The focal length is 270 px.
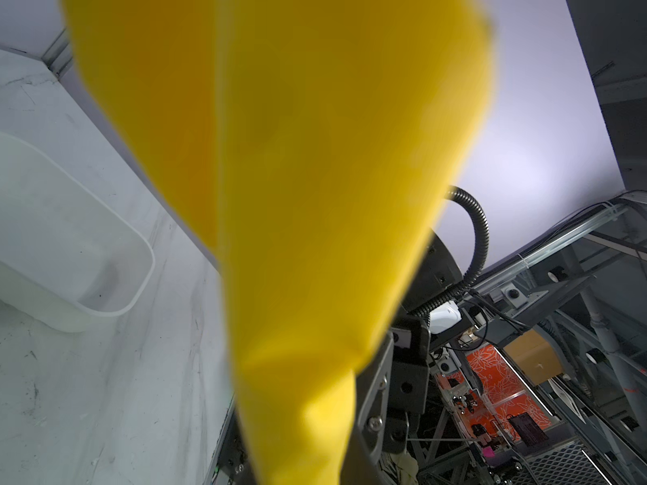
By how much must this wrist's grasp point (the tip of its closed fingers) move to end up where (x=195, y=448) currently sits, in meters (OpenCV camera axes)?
(-0.183, 0.233, 0.300)

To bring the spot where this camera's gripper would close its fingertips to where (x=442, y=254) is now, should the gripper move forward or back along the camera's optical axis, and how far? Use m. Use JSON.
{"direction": "forward", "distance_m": 0.123}

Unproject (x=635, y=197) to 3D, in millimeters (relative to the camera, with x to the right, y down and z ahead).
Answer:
(736, -101, 679)

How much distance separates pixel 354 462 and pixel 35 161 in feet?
1.67

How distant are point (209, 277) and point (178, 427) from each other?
315 millimetres

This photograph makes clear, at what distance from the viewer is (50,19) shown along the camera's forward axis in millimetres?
510

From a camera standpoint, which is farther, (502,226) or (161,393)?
(502,226)

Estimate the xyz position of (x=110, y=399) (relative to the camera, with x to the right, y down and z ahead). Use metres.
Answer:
(-0.266, 0.183, 0.331)

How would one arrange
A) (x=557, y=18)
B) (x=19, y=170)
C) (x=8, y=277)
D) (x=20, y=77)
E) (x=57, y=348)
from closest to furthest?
(x=8, y=277)
(x=57, y=348)
(x=19, y=170)
(x=20, y=77)
(x=557, y=18)

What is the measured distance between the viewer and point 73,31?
5.4 centimetres

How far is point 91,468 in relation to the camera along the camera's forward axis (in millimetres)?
283

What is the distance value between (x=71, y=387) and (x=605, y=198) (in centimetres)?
109.4

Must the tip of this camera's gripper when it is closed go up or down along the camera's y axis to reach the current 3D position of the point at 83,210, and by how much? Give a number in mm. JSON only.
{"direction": "up", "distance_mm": 94}

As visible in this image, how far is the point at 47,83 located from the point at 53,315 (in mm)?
495

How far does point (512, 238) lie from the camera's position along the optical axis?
74.1cm

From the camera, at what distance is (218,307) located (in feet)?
2.01

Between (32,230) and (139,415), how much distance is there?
27.5 cm

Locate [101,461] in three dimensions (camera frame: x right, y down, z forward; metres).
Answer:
(-0.246, 0.226, 0.293)

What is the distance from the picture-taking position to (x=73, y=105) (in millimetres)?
547

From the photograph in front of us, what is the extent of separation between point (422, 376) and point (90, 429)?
0.37 metres

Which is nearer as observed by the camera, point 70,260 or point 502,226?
point 70,260

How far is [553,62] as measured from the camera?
23.94 inches

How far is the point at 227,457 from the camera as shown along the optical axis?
69 mm

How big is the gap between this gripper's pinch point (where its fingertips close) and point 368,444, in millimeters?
34

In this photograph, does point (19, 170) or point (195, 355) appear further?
point (195, 355)

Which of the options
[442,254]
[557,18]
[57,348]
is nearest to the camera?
[442,254]

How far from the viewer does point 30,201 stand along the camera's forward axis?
1.191 feet
